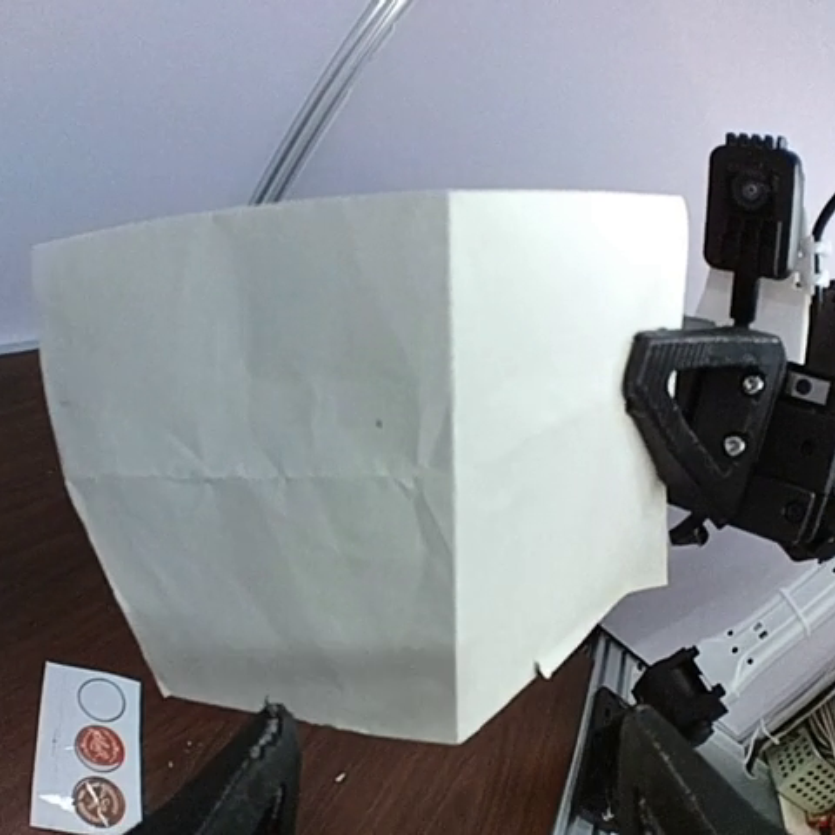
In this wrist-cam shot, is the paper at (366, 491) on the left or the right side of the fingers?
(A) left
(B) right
A
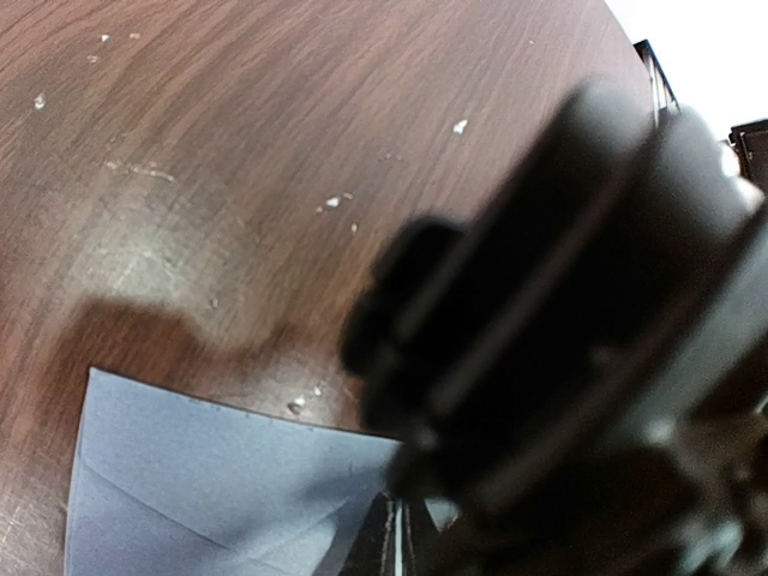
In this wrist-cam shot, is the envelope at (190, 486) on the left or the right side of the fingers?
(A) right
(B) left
B
